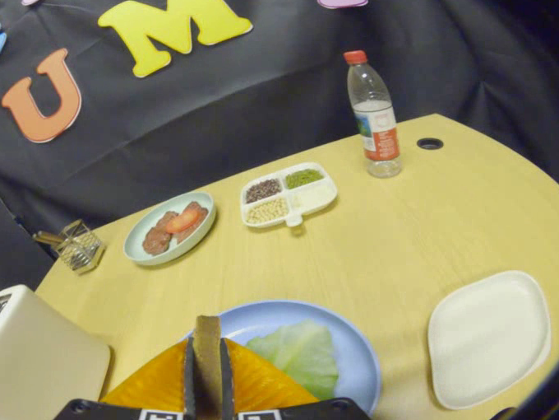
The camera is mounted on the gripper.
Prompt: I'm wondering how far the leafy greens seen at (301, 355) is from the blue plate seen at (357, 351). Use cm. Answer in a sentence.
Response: The distance separating the blue plate seen at (357, 351) and the leafy greens seen at (301, 355) is roughly 4.9 cm.

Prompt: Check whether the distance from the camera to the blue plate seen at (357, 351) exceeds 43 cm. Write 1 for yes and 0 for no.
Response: 0

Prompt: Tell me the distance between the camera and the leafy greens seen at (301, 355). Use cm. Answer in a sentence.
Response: In this image, the depth of the leafy greens seen at (301, 355) is roughly 19.0 cm.

